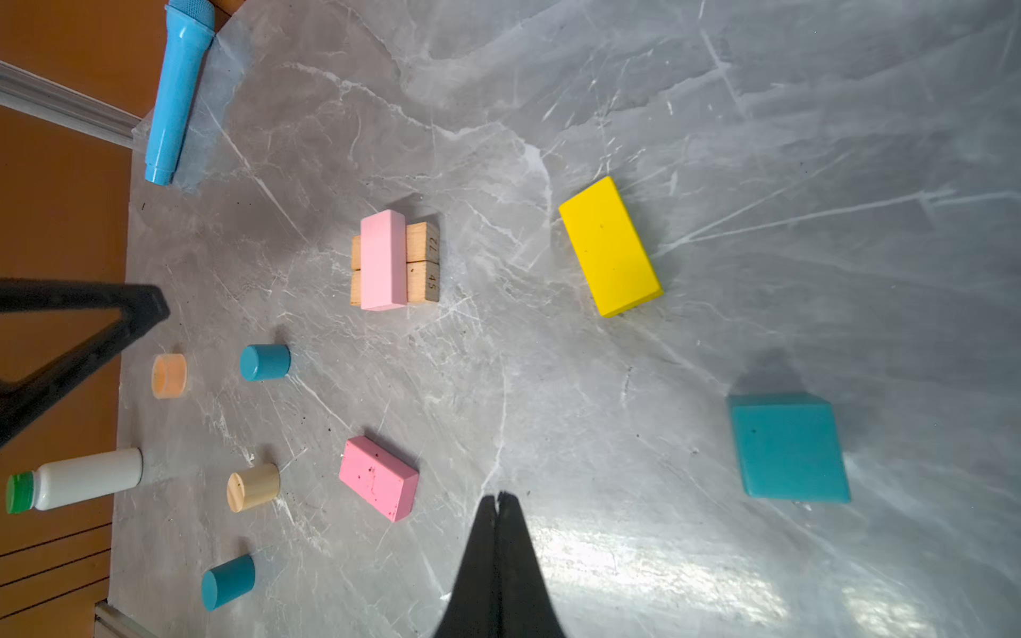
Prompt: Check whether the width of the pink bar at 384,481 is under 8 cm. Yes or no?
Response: Yes

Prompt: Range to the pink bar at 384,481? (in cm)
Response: 23.9 cm

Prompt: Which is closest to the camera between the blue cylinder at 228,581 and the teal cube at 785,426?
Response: The teal cube

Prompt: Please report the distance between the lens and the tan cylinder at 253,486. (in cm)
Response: 30.6 cm

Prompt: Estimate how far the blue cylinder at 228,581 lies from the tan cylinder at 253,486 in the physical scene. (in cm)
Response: 9.0 cm

